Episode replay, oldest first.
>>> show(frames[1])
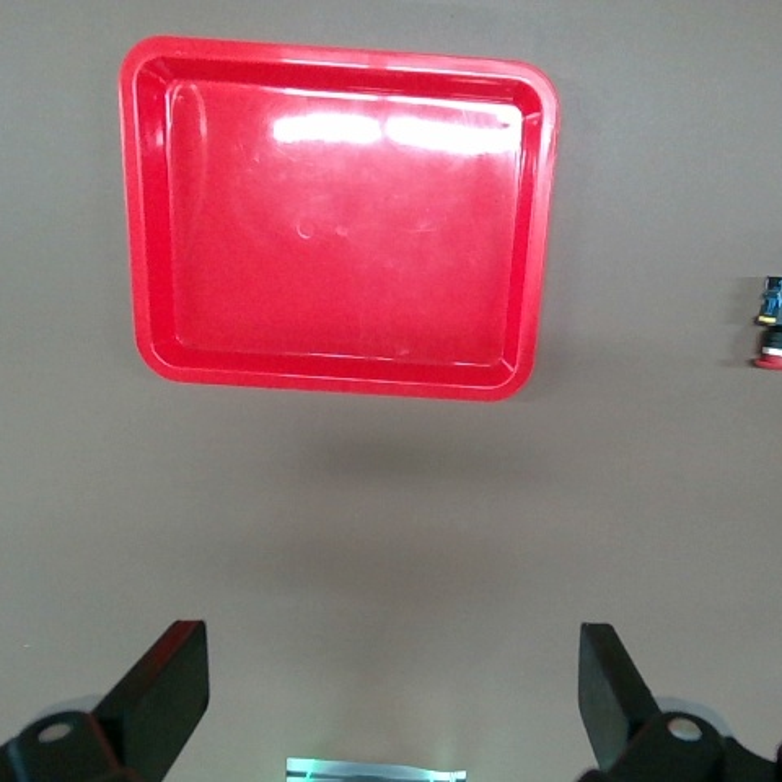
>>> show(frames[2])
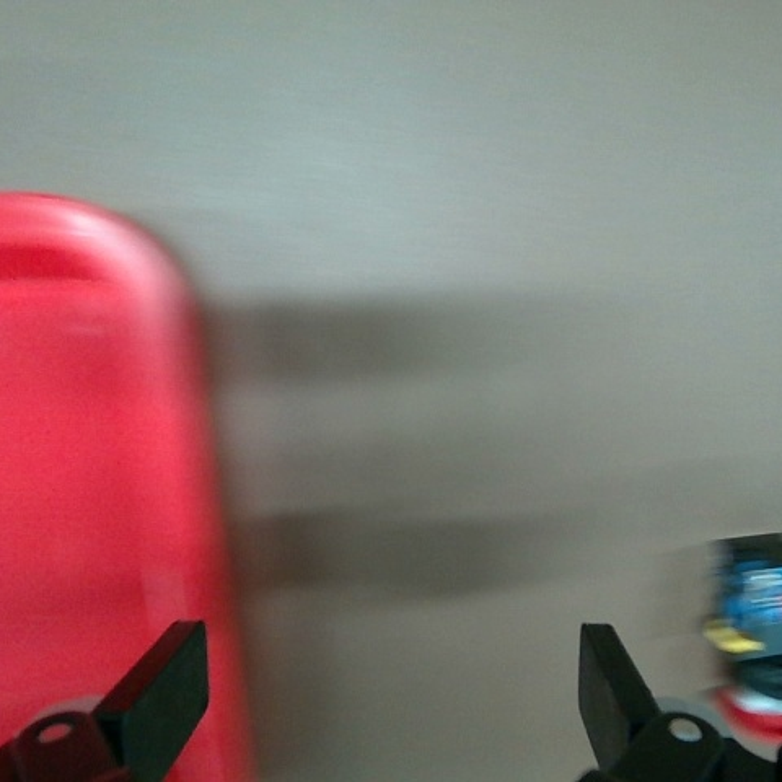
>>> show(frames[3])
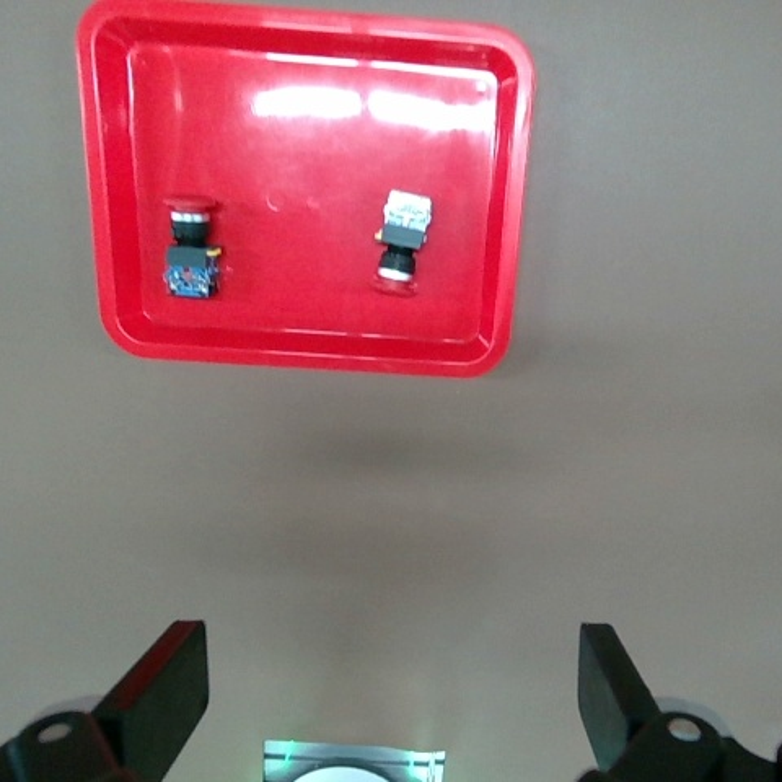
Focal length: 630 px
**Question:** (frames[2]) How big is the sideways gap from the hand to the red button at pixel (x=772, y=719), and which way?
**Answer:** 14.8 centimeters to the right, more or less.

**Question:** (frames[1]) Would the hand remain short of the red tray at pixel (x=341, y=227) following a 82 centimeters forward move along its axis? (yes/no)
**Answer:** no

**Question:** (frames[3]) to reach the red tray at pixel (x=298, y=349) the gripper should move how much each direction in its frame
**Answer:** The fingertips need to go 10.4 centimeters to the left, 7.1 centimeters up and 36.9 centimeters forward.

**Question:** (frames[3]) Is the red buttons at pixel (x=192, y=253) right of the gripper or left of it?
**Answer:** Pretty sure it's left.

